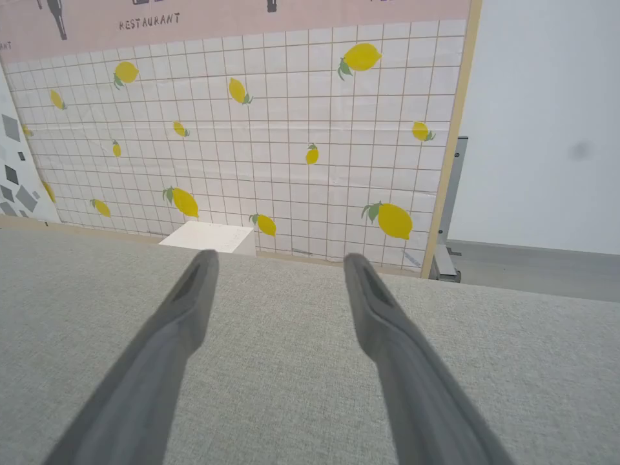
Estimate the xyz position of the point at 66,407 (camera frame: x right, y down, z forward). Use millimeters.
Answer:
(-147, 106, 173)

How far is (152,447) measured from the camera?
0.193 ft

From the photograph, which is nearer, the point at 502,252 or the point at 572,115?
the point at 572,115

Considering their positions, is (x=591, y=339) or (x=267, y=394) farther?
(x=591, y=339)

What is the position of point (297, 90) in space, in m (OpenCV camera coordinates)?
(-0.028, -0.318, 0.711)

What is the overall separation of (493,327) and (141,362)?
0.262 metres

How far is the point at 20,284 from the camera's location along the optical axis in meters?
0.285

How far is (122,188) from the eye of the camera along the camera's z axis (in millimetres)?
952

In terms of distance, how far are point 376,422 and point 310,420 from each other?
3.6 centimetres

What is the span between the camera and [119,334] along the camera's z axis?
0.229m

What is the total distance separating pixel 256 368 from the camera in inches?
8.20

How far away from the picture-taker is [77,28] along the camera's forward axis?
74.2 centimetres

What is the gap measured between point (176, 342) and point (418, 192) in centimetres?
74.1

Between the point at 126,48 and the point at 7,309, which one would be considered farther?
the point at 126,48

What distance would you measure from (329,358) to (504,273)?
0.891m

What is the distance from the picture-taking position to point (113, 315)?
24.8 centimetres

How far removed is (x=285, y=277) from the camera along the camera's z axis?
1.031 feet
